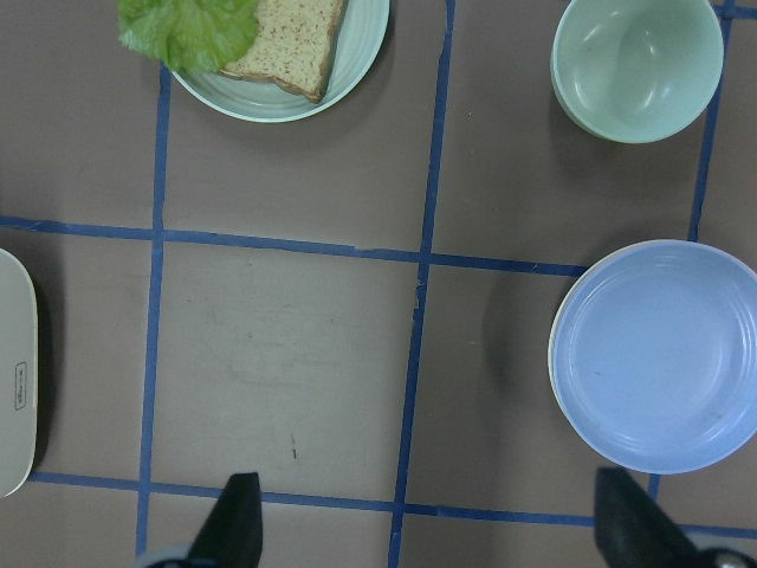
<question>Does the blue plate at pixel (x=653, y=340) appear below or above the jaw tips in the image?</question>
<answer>above</answer>
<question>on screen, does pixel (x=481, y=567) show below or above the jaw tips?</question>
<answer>below</answer>
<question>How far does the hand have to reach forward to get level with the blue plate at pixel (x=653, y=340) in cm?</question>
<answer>34.3</answer>
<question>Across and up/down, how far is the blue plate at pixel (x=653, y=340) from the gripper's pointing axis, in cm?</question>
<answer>23.4 right; 3.1 down</answer>
